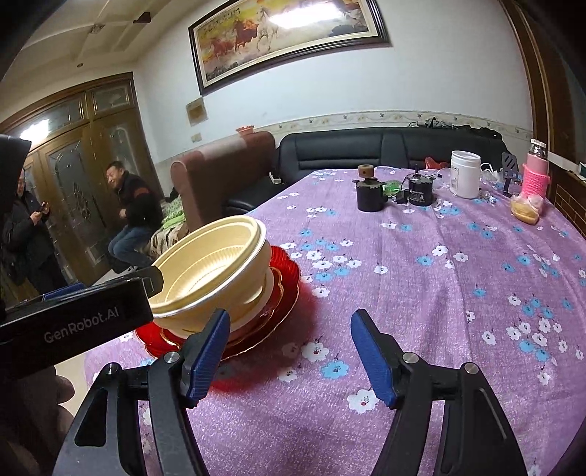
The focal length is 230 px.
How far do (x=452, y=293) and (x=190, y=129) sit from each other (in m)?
2.811

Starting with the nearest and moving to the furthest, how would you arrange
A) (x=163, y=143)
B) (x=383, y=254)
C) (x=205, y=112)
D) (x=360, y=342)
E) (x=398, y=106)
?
(x=360, y=342) → (x=383, y=254) → (x=398, y=106) → (x=205, y=112) → (x=163, y=143)

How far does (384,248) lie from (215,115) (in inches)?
92.12

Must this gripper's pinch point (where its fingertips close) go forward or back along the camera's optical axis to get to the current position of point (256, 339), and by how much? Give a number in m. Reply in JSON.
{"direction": "forward", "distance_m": 0.046}

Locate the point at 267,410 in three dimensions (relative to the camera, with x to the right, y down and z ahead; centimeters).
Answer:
(-1.8, 12.9, 15.1)

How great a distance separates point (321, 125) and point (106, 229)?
2755mm

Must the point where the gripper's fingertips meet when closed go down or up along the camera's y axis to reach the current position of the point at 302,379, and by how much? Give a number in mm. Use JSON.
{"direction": "down", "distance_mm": 74}

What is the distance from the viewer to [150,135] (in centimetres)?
249.2

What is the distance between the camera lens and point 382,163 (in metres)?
1.304

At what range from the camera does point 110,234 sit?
2.227m

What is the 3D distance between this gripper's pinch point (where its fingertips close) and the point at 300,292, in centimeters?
14.9

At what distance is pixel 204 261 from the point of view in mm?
267

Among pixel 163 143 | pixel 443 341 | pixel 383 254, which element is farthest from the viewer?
pixel 163 143

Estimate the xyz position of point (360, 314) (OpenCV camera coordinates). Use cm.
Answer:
(3.6, 3.1, 10.5)

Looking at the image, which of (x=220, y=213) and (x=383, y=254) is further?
(x=220, y=213)

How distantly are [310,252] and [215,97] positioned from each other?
90.63 inches

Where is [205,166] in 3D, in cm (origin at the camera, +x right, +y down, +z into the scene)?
(-51.3, -53.1, 124.1)

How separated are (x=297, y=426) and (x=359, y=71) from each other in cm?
190.3

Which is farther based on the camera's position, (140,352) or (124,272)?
(124,272)

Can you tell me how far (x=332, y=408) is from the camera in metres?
0.146

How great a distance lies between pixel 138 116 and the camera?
2.257 m

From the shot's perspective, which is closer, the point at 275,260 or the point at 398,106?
the point at 275,260

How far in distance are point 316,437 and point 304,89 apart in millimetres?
1989

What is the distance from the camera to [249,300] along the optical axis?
0.569 feet

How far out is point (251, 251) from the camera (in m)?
0.178

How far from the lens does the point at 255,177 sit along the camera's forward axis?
1.668 metres

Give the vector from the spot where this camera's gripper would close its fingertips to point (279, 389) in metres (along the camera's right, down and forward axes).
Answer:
(-0.010, 0.081, 0.040)
